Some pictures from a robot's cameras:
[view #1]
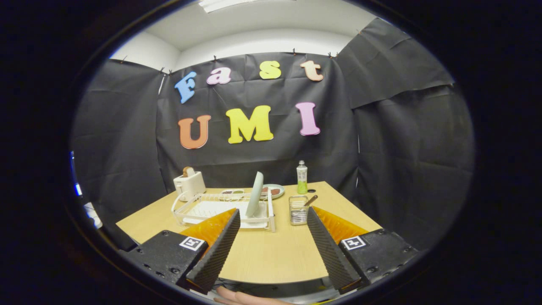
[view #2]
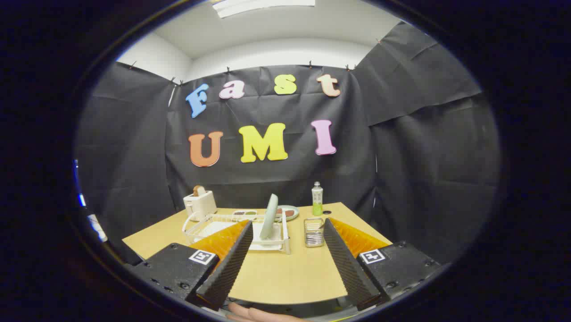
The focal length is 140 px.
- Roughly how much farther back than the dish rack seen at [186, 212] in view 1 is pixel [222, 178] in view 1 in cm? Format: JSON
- {"answer_cm": 52.3}
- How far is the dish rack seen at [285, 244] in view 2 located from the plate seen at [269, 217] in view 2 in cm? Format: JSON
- {"answer_cm": 12.9}
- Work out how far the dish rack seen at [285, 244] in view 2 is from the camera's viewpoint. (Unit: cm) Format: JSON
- {"answer_cm": 39.3}
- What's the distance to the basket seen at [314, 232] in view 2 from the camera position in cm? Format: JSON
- {"answer_cm": 48.1}
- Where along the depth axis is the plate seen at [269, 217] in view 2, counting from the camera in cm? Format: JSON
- {"answer_cm": 47.5}
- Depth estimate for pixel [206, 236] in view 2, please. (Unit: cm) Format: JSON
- {"answer_cm": 46.5}
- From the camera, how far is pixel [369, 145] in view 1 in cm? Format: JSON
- {"answer_cm": 87.5}
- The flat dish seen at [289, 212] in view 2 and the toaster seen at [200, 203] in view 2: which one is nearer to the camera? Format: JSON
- {"answer": "toaster"}
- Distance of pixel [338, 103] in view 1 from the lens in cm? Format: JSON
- {"answer_cm": 100.4}
